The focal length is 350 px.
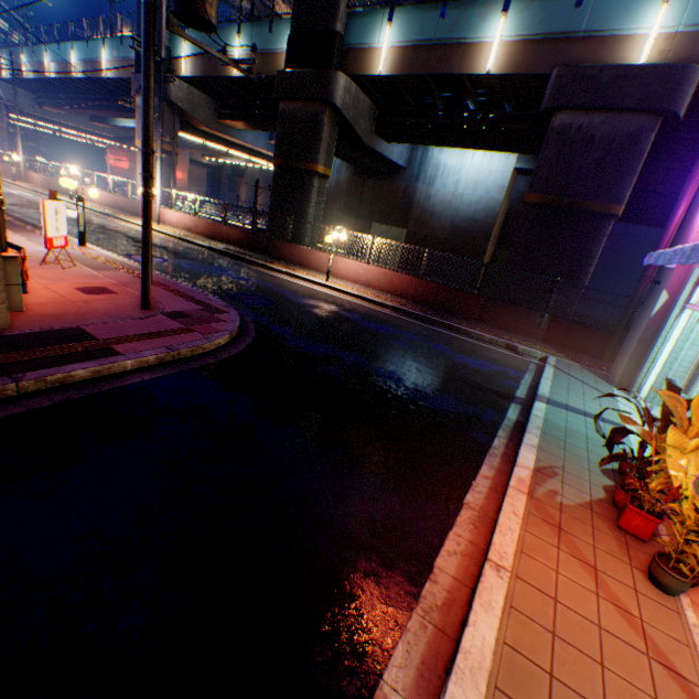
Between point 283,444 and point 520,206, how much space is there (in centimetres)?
2572

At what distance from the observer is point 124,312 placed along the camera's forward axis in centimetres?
737

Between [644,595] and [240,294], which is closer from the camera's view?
[644,595]

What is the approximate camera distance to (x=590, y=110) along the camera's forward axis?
40.6 feet

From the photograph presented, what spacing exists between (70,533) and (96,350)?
3.49 meters

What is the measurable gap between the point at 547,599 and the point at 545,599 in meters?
0.02

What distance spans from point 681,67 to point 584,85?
8.34ft

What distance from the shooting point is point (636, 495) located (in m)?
4.23

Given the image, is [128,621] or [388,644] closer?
[128,621]

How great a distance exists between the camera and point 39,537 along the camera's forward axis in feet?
9.46

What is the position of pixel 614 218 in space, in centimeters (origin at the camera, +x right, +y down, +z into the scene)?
(954, -471, 1275)

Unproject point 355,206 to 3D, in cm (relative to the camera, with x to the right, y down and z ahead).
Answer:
(48, -1144, 2827)

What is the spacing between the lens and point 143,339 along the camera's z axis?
632cm

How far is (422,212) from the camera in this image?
2556 centimetres

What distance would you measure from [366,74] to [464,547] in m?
20.3

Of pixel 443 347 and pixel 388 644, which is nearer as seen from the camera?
pixel 388 644

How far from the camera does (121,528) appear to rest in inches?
122

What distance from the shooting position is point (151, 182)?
696 cm

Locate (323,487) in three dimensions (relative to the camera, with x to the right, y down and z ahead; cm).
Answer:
(-30, 160, 408)

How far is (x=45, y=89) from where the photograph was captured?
38.3 m

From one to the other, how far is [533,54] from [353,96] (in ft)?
28.0

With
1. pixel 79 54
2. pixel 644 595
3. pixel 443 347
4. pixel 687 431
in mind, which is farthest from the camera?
pixel 79 54

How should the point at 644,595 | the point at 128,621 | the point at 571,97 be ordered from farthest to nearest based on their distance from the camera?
the point at 571,97 > the point at 644,595 > the point at 128,621
